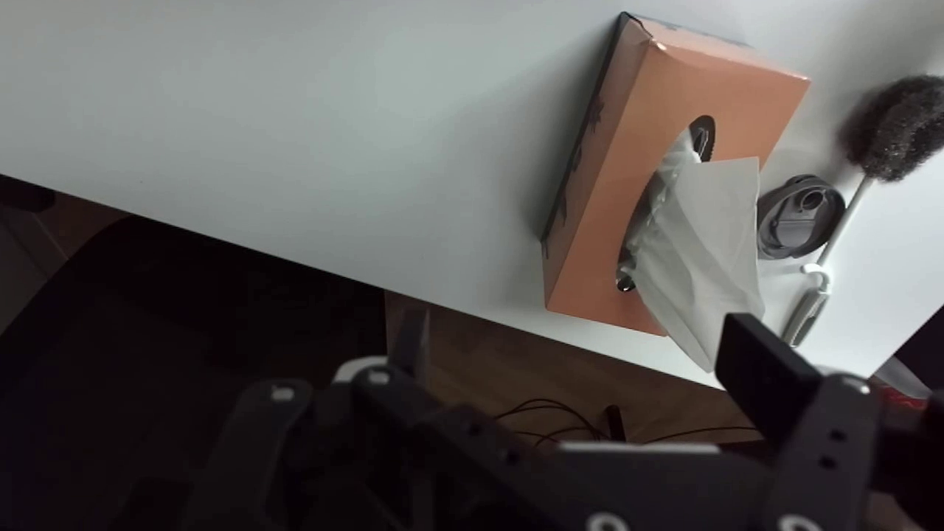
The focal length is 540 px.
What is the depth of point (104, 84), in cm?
52.0
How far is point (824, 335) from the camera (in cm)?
64.4
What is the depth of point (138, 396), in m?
0.645
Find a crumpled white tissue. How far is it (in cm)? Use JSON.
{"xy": [712, 236], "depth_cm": 36.6}
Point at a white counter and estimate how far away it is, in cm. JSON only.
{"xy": [295, 141], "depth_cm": 54.1}
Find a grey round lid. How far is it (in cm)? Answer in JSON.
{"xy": [799, 217], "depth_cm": 53.4}
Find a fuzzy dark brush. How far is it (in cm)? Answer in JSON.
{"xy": [903, 126], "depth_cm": 44.8}
